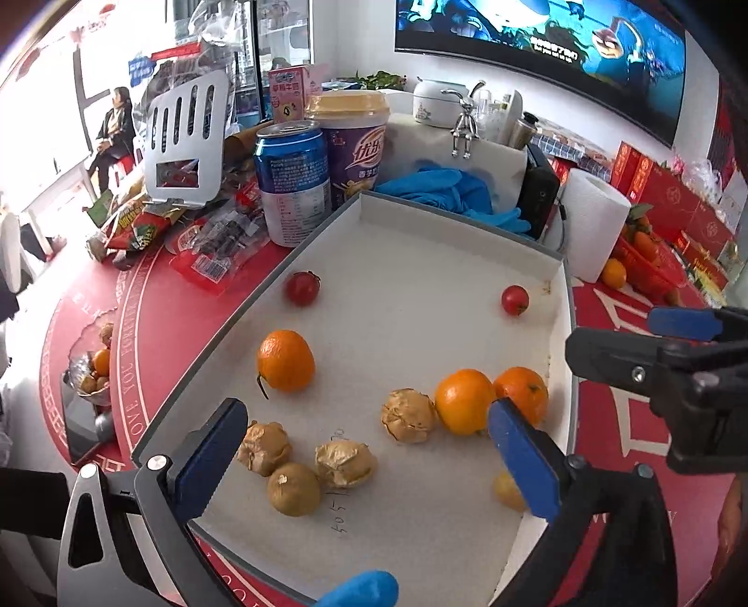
Rotating the image by a full turn, which half holds the paper towel roll, left or right?
right

If the wrist turned the camera away from the paper towel roll, would it be turning right or left?
left

